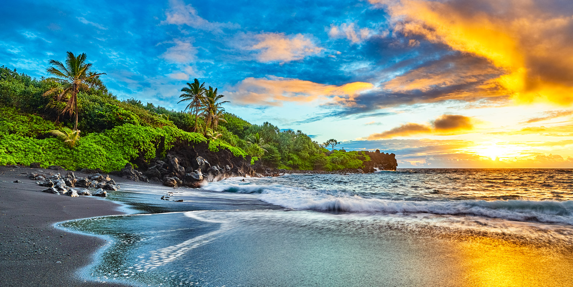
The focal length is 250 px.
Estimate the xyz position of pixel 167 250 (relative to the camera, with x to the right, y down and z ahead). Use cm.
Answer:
(-182, 164, 381)

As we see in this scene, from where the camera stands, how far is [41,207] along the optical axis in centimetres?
591

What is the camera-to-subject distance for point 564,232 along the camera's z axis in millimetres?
5871

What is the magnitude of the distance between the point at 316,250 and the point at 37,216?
5694 millimetres

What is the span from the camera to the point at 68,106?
18984 millimetres

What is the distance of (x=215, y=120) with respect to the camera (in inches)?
1592

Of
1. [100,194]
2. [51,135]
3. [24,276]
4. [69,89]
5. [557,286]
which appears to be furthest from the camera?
[69,89]

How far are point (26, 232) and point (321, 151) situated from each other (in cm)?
7664

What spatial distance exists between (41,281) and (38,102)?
24.3 metres

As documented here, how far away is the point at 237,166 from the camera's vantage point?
30562mm

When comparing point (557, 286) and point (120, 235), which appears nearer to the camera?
point (557, 286)

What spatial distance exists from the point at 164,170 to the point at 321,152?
61.6 meters

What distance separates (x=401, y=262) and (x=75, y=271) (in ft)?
13.5

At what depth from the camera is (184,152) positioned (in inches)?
905

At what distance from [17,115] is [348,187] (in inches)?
945

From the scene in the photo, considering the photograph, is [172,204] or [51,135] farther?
[51,135]

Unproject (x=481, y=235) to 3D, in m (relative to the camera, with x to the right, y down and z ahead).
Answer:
(4.27, 2.01, 5.45)

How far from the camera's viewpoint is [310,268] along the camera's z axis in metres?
3.27

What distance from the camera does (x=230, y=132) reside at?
51469mm

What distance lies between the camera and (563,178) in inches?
1220

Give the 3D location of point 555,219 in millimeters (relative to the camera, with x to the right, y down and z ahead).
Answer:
(7783, 2177, 7188)

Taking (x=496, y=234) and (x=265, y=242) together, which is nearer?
(x=265, y=242)

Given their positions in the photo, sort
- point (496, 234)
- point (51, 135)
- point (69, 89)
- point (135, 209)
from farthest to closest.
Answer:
point (69, 89), point (51, 135), point (135, 209), point (496, 234)
